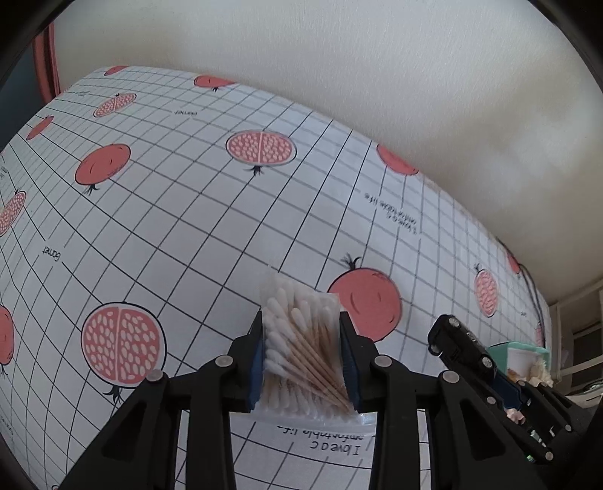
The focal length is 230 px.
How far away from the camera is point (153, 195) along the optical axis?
163 mm

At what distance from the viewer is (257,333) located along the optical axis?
0.304 ft

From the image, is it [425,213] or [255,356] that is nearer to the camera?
[255,356]

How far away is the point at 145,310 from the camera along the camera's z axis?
12.8 centimetres

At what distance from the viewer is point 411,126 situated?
0.287m

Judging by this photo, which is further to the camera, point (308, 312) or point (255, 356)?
point (308, 312)

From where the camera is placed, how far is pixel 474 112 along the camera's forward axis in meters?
0.214

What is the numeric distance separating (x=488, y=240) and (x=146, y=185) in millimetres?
452

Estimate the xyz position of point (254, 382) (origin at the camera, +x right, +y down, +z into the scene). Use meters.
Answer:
(-0.016, 0.043, 0.072)

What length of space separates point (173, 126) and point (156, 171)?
75 mm

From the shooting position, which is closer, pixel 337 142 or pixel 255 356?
pixel 255 356

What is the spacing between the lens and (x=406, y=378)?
6.3 centimetres

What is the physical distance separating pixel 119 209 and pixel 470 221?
42.7cm

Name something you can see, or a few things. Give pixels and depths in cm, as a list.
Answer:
- toy car (460,339): 13.6 cm

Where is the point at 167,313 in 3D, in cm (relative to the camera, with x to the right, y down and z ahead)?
(-8.8, 3.6, 13.3)

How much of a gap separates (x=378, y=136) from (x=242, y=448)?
42.5 cm

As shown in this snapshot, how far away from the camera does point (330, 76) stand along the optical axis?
27.2 cm

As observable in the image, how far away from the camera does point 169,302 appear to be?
13.6 cm
